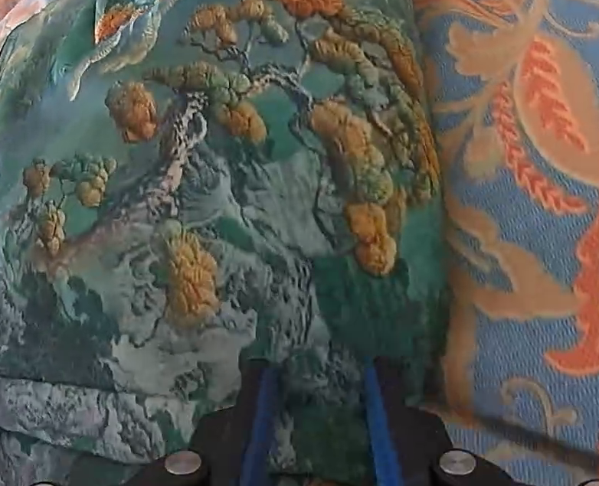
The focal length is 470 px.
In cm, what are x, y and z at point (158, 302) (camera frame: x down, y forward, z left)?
(1.5, 11.7, 3.6)

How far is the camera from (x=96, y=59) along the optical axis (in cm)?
17.5

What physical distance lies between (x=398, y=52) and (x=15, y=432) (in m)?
0.18

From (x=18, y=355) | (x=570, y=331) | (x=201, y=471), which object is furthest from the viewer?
(x=18, y=355)

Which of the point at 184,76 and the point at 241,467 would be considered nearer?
the point at 241,467

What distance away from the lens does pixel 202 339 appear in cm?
11.3

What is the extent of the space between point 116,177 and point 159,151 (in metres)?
0.02

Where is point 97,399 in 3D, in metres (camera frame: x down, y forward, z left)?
(0.043, 0.117, 0.056)

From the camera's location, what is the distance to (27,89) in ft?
0.81

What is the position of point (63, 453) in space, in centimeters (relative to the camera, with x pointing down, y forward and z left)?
(6.5, 12.4, 7.5)

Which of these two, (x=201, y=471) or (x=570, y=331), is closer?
(x=201, y=471)

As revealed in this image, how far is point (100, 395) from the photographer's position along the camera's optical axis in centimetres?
11.8

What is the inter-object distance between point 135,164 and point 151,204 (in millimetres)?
17

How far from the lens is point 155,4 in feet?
0.57

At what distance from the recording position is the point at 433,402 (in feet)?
0.37

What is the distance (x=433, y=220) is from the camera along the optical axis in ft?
0.39

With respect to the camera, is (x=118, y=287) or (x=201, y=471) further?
(x=118, y=287)

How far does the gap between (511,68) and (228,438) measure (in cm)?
13.5

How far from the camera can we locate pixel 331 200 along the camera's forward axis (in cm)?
11.6

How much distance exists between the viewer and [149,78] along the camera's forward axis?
14.7 centimetres

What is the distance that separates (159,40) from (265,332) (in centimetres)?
11.3

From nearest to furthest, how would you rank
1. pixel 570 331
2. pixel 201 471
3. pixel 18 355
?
pixel 201 471 < pixel 570 331 < pixel 18 355

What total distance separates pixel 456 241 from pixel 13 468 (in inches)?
6.54
